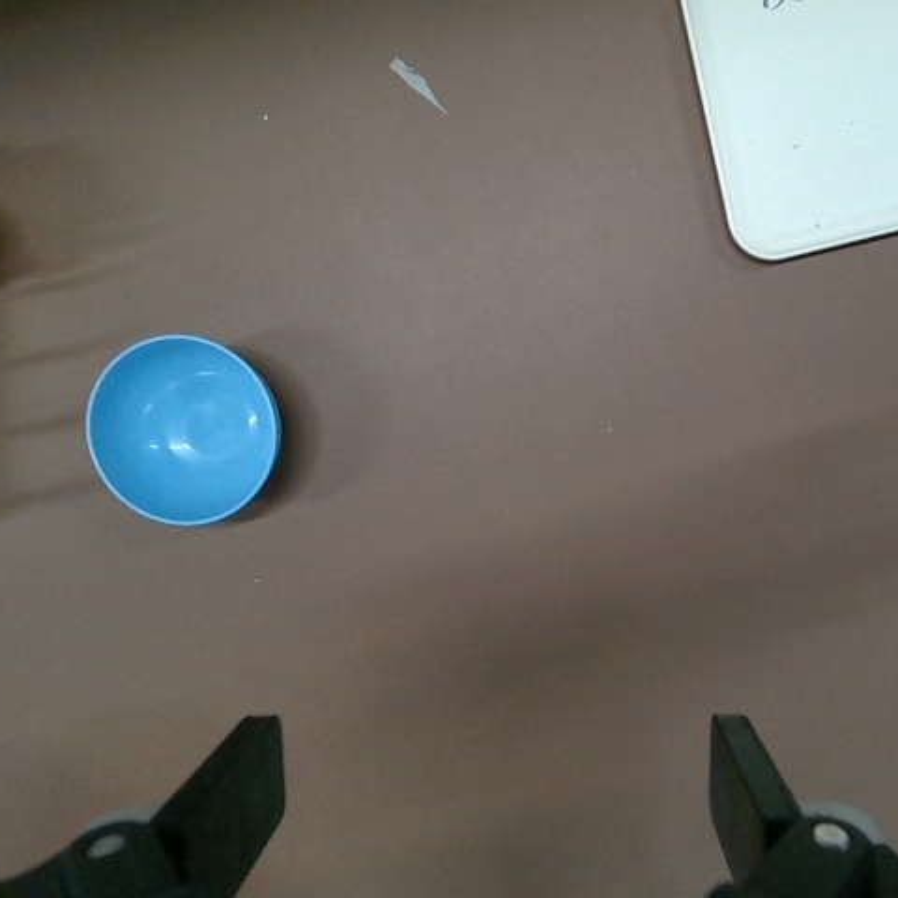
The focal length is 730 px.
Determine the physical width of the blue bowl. 132 millimetres
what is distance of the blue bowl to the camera 547 millimetres
